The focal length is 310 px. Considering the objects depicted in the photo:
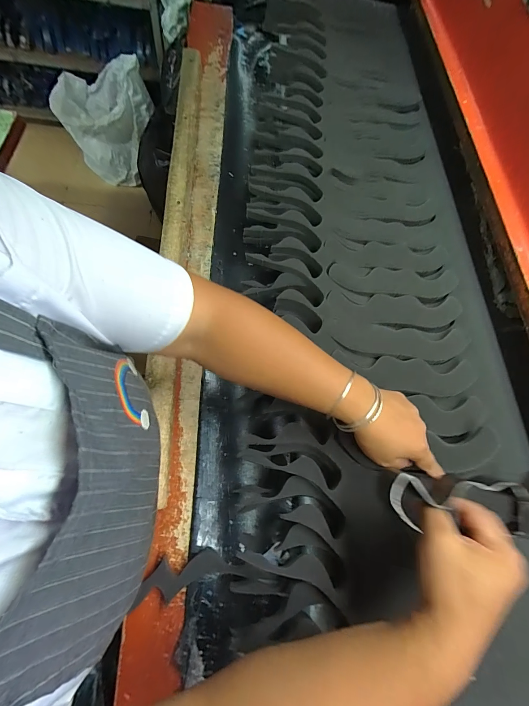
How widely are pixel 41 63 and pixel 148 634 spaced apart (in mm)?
2050

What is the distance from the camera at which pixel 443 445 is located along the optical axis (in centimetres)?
39.9

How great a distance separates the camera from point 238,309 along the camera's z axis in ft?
1.028

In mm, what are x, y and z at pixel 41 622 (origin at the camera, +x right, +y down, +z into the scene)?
(-121, 147, 169)

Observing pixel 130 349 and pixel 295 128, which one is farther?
pixel 295 128

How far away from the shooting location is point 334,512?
37.1cm

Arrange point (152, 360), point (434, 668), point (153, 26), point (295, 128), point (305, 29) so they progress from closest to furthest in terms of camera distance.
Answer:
point (434, 668)
point (152, 360)
point (295, 128)
point (305, 29)
point (153, 26)

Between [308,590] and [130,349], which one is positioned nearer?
[130,349]

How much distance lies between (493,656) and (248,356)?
0.429 m

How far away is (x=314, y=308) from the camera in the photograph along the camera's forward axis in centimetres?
47.1

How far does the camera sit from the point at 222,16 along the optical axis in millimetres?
796

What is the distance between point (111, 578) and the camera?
0.213 meters

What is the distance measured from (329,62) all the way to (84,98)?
4.465 ft

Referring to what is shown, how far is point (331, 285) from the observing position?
49.1 centimetres

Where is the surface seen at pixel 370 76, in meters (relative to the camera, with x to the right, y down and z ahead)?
(0.230, -0.597, 0.669)

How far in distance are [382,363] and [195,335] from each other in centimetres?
27.4

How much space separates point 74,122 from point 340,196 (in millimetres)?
1482

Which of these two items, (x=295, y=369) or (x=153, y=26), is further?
(x=153, y=26)

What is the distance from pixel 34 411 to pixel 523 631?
547mm

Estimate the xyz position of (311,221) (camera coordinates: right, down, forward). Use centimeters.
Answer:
(8.2, -22.7, 53.5)

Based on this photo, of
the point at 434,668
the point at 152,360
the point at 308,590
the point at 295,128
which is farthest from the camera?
the point at 295,128

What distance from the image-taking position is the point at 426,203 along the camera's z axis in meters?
0.571

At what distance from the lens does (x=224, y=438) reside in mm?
459
